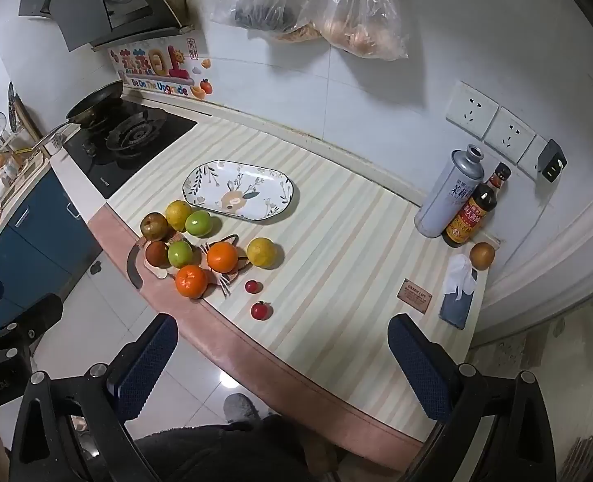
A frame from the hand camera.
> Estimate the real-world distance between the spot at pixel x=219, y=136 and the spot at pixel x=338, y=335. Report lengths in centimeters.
roughly 65.2 cm
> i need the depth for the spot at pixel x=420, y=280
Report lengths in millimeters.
It's about 495 mm away.
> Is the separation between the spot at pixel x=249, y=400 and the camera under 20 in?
No
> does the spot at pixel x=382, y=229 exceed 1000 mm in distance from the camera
No
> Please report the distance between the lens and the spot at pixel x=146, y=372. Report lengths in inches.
3.0 in from the camera.
